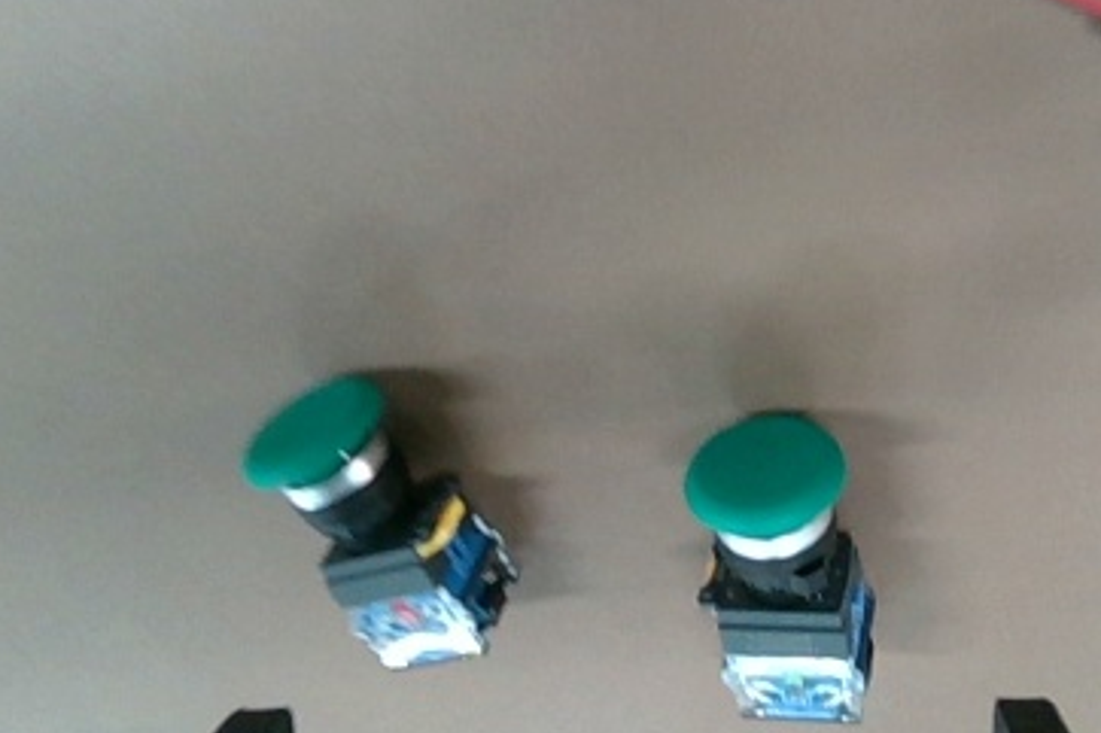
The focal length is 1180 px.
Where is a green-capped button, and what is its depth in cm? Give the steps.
Position in the image: (761, 475)
Edges: (688, 475), (847, 475)
Apparent span = 847 - 688 = 159 px
True span ≈ 3.7 cm
Distance = focal length × true span / apparent span = 1180 × 3.7 / 159 = 27.5 cm
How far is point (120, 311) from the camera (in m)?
0.32
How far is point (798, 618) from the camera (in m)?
0.29
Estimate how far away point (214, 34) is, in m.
0.27
